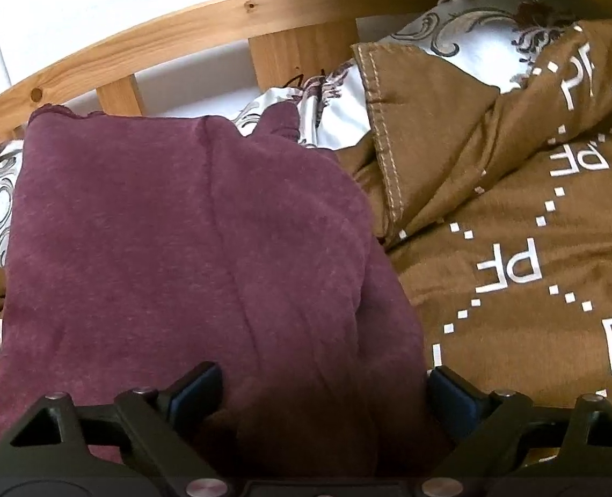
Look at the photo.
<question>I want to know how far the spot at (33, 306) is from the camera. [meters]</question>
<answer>0.143m</answer>
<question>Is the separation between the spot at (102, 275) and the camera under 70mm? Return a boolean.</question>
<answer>False</answer>
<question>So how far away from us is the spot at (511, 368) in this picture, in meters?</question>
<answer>0.140m</answer>
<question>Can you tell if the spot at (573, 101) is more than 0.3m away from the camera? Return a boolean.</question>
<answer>False</answer>
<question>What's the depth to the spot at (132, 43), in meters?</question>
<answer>0.377m</answer>
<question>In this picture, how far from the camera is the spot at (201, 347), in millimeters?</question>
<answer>133mm</answer>
